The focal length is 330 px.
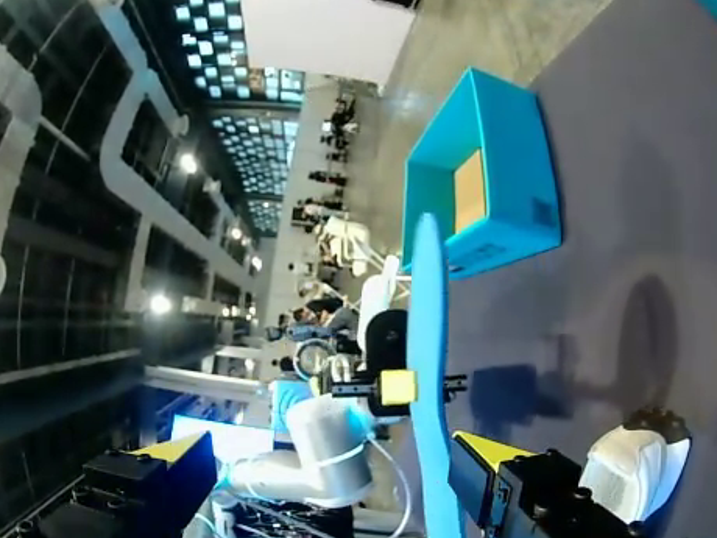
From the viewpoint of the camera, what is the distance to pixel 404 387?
0.229 meters

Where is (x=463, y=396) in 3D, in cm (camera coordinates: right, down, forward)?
(22.9, 26.4, 63.4)

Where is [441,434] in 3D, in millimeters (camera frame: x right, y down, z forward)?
(54, 102, 183)

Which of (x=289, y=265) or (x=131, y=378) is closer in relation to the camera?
(x=131, y=378)

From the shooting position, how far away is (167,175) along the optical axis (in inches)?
226.61

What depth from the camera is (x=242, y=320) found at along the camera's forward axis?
6.697m

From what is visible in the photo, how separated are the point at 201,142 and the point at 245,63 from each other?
2.265 meters

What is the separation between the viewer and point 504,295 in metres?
0.564

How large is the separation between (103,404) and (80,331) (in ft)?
4.713

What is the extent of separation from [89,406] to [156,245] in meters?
3.402

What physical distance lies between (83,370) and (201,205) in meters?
4.451

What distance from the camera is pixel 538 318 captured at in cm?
45.8

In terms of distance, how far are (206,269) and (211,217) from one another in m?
1.215

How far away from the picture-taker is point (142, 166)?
4905 mm

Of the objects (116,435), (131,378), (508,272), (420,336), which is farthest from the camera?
(131,378)

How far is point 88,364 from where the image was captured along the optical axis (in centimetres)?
382.3

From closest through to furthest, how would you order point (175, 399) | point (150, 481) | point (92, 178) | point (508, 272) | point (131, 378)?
point (150, 481)
point (508, 272)
point (92, 178)
point (131, 378)
point (175, 399)

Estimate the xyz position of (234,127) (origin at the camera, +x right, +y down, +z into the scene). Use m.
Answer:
(-2.754, -3.378, 6.724)

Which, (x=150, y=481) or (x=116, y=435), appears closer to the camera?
(x=150, y=481)

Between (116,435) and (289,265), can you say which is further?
(289,265)

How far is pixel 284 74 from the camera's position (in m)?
5.756

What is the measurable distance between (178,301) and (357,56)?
5990 millimetres

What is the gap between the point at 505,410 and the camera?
1.588ft
